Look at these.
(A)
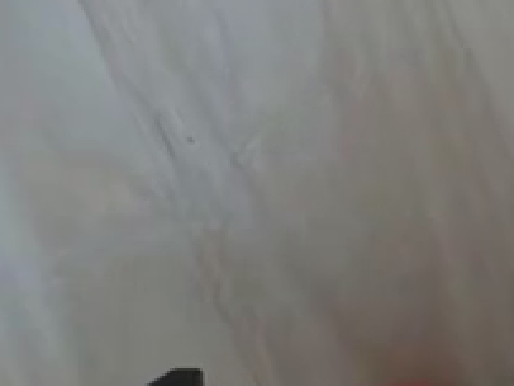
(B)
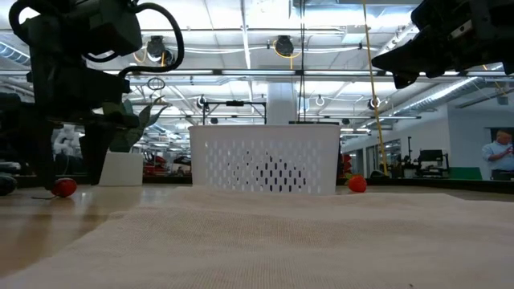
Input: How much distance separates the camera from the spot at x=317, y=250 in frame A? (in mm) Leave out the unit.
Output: 115
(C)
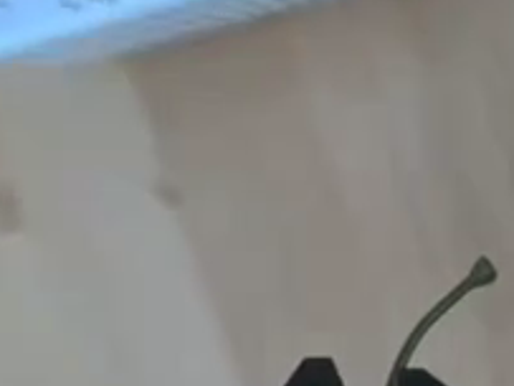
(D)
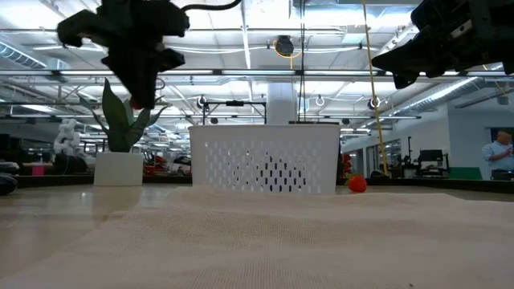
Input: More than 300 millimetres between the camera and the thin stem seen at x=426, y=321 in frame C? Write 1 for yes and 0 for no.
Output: 0
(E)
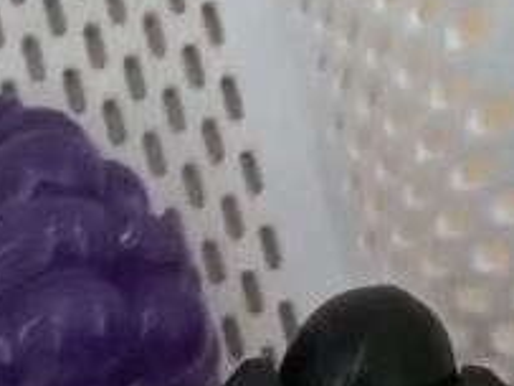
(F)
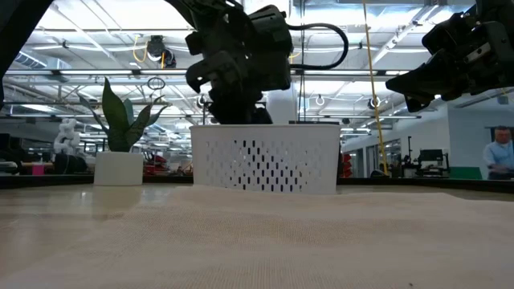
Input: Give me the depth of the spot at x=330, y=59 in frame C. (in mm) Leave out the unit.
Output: 219
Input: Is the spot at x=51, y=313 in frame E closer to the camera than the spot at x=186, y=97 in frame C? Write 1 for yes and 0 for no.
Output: 1
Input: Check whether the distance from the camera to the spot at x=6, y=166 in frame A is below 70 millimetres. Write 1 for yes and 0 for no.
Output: 0
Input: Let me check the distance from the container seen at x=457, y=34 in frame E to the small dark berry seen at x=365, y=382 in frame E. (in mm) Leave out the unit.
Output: 43
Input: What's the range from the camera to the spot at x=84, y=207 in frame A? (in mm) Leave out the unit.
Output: 120
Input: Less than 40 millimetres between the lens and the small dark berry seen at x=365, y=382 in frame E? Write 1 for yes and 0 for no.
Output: 0
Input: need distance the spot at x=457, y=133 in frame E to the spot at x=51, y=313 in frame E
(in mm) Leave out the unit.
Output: 54
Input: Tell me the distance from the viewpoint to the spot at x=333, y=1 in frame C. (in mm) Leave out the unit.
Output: 218
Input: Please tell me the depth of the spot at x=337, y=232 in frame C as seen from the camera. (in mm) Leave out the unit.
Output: 222
